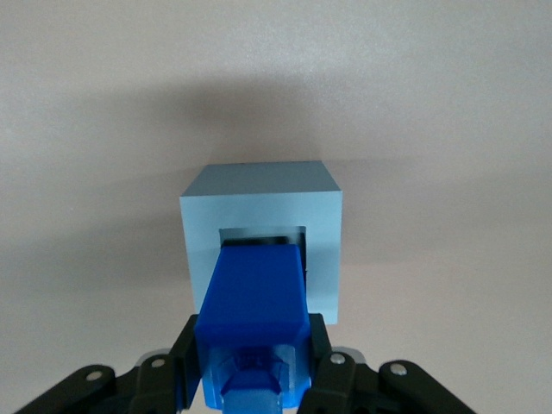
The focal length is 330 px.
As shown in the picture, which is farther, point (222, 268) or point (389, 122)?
point (389, 122)

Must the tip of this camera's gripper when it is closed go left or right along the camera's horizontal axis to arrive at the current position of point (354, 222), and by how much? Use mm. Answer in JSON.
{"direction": "right", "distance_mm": 72}

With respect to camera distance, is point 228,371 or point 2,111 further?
point 2,111

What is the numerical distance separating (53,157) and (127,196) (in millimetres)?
61

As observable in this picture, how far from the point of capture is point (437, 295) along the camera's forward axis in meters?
0.305

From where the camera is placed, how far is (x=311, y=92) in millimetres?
243

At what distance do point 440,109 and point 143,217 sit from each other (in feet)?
0.815

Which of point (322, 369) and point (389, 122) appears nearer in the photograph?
point (322, 369)

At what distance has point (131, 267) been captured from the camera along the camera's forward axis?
0.288 metres

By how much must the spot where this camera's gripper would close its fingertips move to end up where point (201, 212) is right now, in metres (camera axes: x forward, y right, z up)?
(0.033, -0.034, 0.050)

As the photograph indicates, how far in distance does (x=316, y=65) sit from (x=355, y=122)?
51 millimetres

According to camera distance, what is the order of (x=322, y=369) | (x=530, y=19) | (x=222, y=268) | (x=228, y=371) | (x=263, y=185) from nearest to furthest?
(x=322, y=369)
(x=228, y=371)
(x=222, y=268)
(x=263, y=185)
(x=530, y=19)

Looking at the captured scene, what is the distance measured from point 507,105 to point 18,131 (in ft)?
1.211

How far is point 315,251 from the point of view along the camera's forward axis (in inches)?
7.76

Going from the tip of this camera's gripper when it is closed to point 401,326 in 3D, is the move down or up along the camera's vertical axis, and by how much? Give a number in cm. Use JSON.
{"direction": "down", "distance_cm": 6.1}

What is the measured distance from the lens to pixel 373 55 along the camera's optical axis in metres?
0.235

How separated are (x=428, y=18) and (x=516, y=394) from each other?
1.256ft

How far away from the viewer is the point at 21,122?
24.4 cm

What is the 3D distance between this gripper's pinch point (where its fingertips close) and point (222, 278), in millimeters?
27

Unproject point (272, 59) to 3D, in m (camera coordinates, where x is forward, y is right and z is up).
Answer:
(0.235, -0.005, 0.105)

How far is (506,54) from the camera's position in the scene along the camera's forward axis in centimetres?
23.7

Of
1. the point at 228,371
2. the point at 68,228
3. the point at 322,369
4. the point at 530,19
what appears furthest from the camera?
the point at 68,228

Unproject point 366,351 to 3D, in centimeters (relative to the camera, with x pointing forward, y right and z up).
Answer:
(32.6, 8.5, -14.2)

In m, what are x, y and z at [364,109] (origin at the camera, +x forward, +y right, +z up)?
(0.248, 0.063, 0.074)

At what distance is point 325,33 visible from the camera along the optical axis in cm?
23.0

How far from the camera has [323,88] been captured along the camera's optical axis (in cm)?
24.2

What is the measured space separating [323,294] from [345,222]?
86 mm
